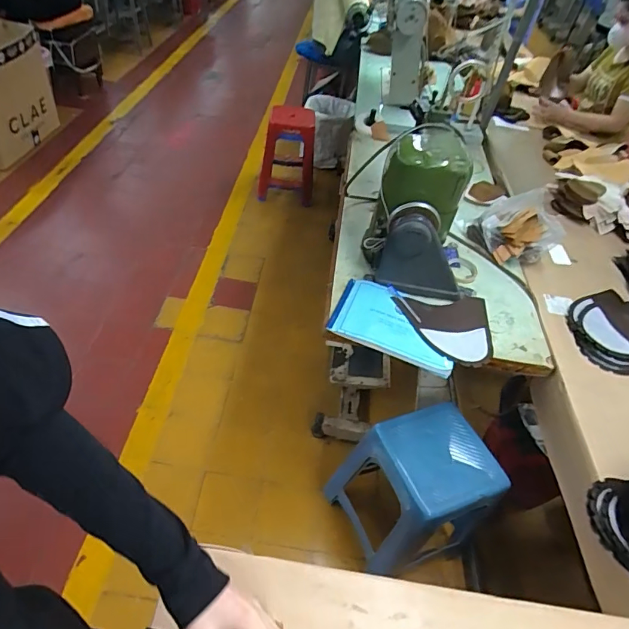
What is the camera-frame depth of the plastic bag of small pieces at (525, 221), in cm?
123.4
